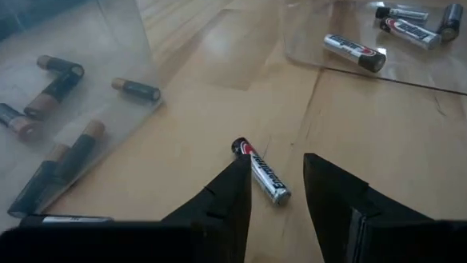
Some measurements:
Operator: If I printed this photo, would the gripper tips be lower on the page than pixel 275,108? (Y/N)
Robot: Y
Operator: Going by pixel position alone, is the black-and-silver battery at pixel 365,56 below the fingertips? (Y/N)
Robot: N
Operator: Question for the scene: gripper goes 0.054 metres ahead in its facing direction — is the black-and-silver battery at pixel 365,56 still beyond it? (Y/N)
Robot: Y
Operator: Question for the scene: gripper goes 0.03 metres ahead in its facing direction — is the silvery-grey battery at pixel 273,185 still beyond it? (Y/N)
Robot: N
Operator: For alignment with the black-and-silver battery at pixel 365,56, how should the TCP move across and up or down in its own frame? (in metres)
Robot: right 0.074 metres, up 0.036 metres
